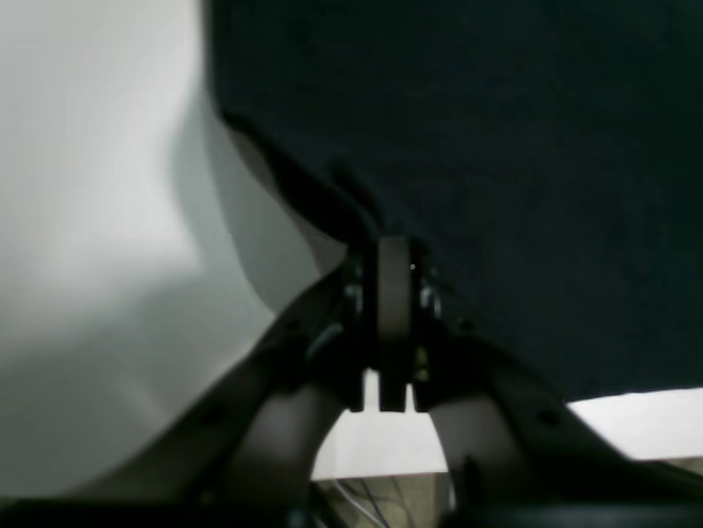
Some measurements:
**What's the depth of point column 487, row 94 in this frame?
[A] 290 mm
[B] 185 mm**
B

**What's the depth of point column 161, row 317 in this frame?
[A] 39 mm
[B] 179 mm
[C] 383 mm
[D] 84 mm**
B

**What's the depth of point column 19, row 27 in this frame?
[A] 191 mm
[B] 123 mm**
A

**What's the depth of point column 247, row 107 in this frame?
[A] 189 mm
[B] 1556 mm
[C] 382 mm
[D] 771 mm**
A

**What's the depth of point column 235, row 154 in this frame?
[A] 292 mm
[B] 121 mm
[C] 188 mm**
C

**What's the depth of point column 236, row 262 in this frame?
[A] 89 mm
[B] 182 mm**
B

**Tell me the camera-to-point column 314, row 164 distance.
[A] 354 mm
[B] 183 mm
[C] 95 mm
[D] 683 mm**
B

